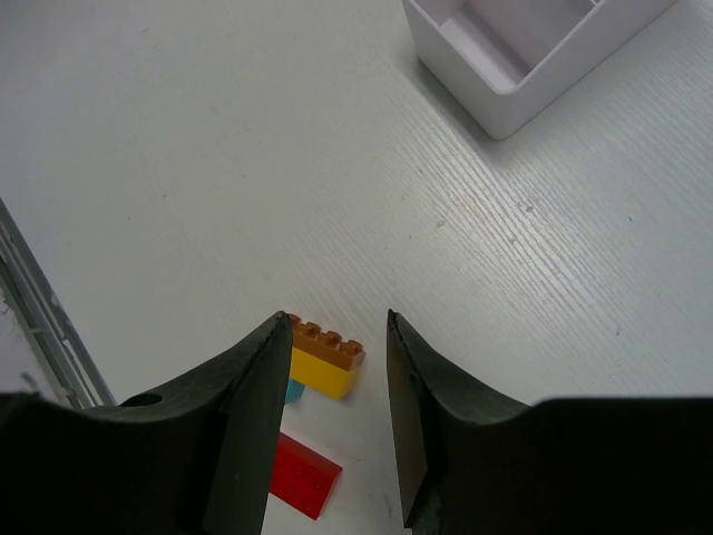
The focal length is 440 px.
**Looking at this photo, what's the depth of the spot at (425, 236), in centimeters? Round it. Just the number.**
29

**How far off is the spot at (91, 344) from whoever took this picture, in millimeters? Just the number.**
359

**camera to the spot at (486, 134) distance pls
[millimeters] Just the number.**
286

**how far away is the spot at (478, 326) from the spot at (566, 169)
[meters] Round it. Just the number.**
0.11

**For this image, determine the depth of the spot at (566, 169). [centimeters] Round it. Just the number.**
27

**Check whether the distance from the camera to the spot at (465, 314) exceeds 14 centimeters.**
Yes.

